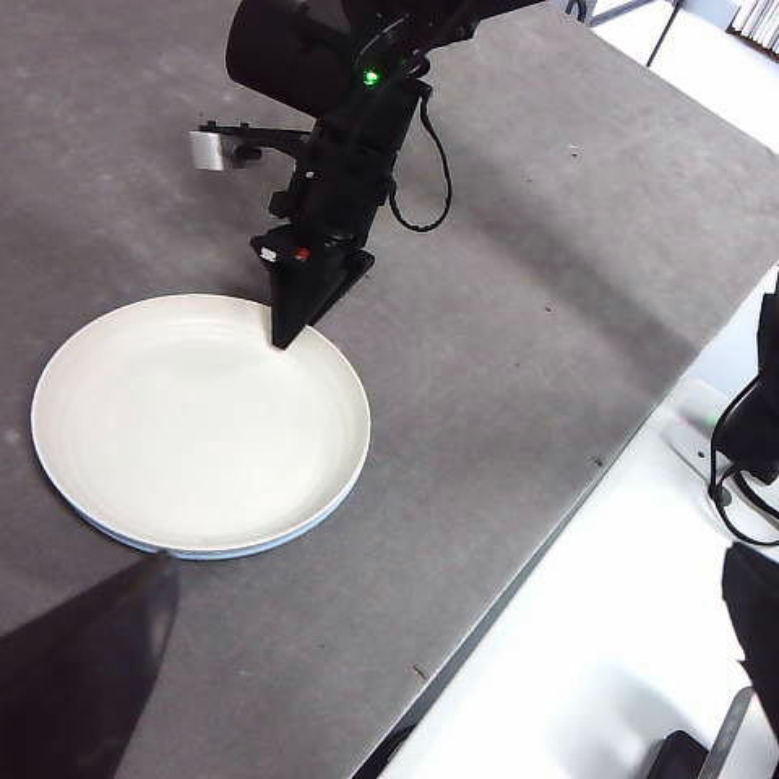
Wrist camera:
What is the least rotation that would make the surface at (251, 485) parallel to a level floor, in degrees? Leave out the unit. 1
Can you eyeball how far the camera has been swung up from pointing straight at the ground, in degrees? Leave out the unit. 39
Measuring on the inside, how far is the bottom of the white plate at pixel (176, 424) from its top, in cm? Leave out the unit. 1.6
